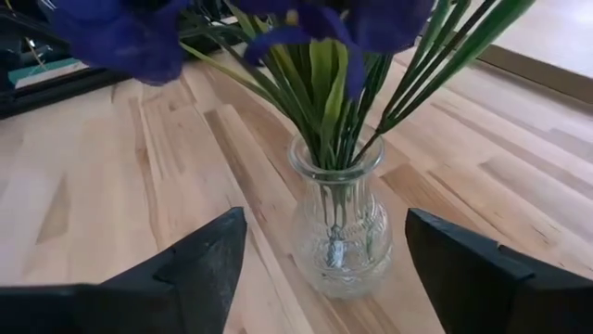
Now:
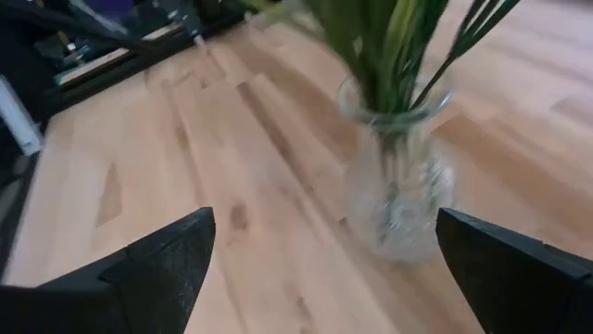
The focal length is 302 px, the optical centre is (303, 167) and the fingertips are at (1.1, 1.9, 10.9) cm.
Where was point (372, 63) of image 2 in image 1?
[314, 128]
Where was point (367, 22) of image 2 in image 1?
[311, 99]
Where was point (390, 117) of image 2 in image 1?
[330, 172]
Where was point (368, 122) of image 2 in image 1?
[311, 175]
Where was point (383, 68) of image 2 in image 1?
[322, 134]
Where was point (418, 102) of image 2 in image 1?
[356, 161]
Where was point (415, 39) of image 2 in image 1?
[353, 112]
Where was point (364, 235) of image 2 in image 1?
[307, 271]
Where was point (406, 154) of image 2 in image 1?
[343, 203]
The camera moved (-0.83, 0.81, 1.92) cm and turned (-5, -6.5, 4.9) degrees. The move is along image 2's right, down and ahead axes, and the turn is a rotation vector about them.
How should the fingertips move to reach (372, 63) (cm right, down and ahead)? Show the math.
Same point in image 1: (314, 128)
Lens distortion: small
Corrected for the turn = (314, 128) rotated by (5, 6.5, -4.9) degrees = (344, 98)
Parallax in y = 98 - 63 = 35 px
Pixels from centre = 98 - 167 = -69 px
Depth = (focal length * move down - pixels from centre * move ahead) / parallax = (302 * 0.81 - (-69) * 1.92) / 35 = (244.62 - (-132.48)) / 35 = 377.1 / 35 = 10.8 cm
Right of the camera = (x - centre x) * depth / focal length = (372 - 303) * 10.8 / 302 = 2.5 cm
Down from the camera = (y - centre y) * depth / focal length = (63 - 167) * 10.8 / 302 = -3.7 cm
From the fingertips = (right, down, depth) - fingertips = (2.5, -3.7, 10.8) - (1.1, 1.9, 10.9) = (1.4, -5.6, -0.1) cm
Between the fingers? no
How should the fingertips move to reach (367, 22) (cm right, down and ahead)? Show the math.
Same point in image 1: (311, 99)
Lens distortion: small
Corrected for the turn = (311, 99) rotated by (5, 6.5, -4.9) degrees = (339, 68)
Parallax in y = 68 - 22 = 46 px
Pixels from centre = 68 - 167 = -99 px
Depth = (focal length * move down - pixels from centre * move ahead) / parallax = (302 * 0.81 - (-99) * 1.92) / 46 = (244.62 - (-190.08)) / 46 = 434.7 / 46 = 9.4 cm
Right of the camera = (x - centre x) * depth / focal length = (367 - 303) * 9.4 / 302 = 2.0 cm
Down from the camera = (y - centre y) * depth / focal length = (22 - 167) * 9.4 / 302 = -4.5 cm
From the fingertips = (right, down, depth) - fingertips = (2.0, -4.5, 9.4) - (1.1, 1.9, 10.9) = (0.9, -6.4, -1.5) cm
Between the fingers? no
